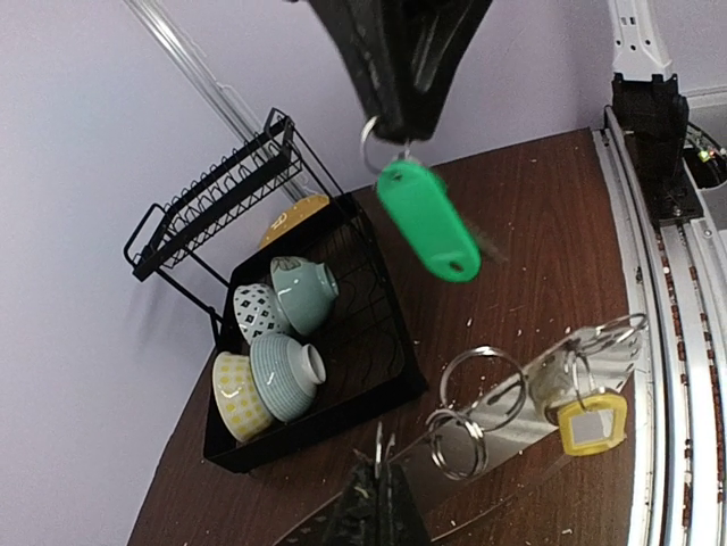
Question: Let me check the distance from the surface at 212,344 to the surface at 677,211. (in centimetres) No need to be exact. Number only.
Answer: 80

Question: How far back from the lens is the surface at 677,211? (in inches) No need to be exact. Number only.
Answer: 13

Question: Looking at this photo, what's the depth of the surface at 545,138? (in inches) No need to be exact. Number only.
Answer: 23

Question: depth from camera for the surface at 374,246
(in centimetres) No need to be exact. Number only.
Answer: 58

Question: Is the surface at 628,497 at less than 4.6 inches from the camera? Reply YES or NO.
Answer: NO

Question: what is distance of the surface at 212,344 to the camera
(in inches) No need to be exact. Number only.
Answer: 28

